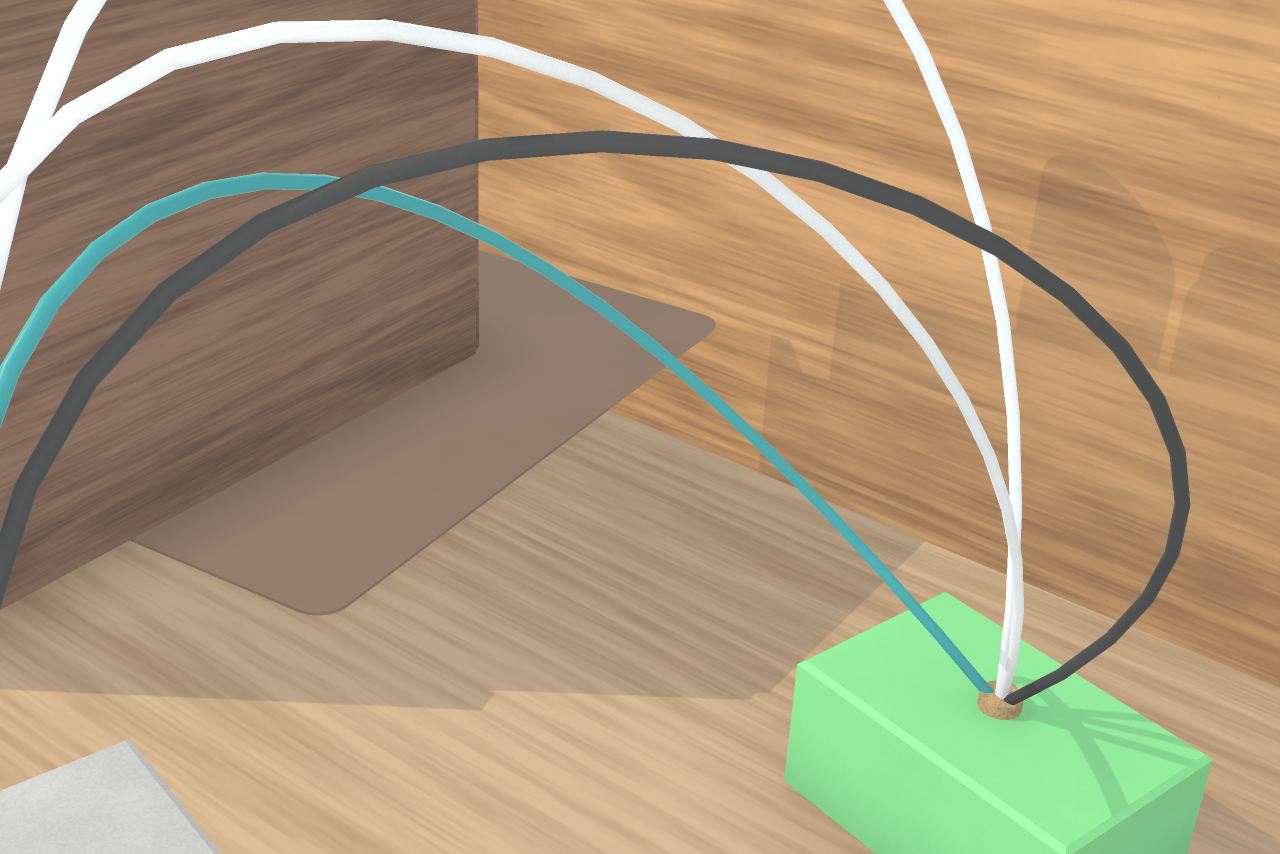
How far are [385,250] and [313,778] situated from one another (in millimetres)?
293

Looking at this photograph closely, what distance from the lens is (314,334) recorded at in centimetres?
77.0

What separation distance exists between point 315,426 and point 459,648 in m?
0.180

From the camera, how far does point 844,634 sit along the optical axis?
0.678 meters

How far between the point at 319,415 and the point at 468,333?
4.35 inches

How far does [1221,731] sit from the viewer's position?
0.634m

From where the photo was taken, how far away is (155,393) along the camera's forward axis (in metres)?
0.698

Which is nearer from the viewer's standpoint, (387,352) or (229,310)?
(229,310)

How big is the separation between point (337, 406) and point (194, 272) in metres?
0.521

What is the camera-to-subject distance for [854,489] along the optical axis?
121.0 cm

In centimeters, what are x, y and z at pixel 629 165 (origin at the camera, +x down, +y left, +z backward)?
(-19.4, 0.8, -122.9)

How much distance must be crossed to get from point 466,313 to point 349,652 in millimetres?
258

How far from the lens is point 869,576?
0.716 m

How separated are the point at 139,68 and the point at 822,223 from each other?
0.162m

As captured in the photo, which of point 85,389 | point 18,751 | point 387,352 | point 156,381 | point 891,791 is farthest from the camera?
point 387,352

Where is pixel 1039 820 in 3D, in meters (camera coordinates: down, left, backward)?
(0.120, -0.122, -0.504)

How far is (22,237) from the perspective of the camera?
61.7 cm

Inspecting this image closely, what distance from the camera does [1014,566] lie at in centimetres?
50.2

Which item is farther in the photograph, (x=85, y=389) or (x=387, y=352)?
(x=387, y=352)

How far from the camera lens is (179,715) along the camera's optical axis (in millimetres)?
615

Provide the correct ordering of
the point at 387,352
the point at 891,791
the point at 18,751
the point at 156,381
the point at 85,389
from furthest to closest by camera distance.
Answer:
the point at 387,352, the point at 156,381, the point at 18,751, the point at 891,791, the point at 85,389

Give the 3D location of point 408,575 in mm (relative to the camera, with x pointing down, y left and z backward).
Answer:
(63, 98, -701)
